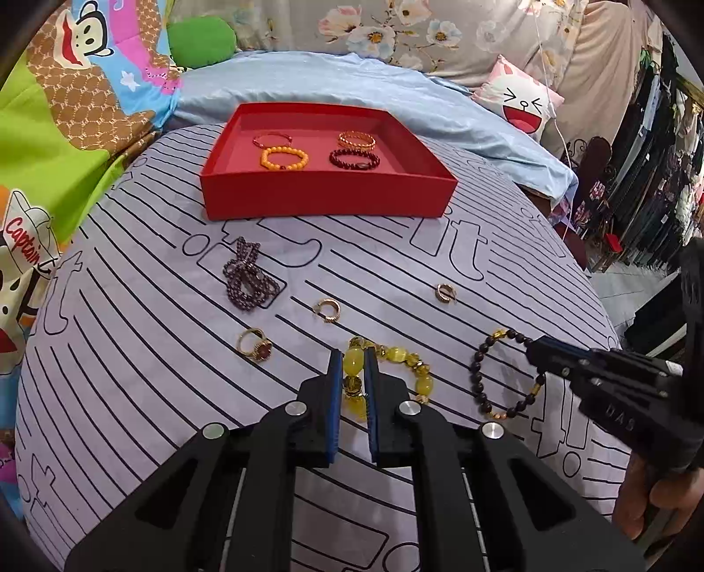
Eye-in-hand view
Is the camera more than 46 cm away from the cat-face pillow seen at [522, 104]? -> yes
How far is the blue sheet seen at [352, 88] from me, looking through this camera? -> Maybe 51.9 cm.
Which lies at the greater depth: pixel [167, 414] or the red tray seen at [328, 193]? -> the red tray seen at [328, 193]
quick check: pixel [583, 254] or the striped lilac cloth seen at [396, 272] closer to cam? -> The striped lilac cloth seen at [396, 272] is nearer.
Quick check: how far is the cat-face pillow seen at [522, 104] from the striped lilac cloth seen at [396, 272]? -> That's roughly 121.1 cm.
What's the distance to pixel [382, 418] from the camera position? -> I'd say 7.4 cm.
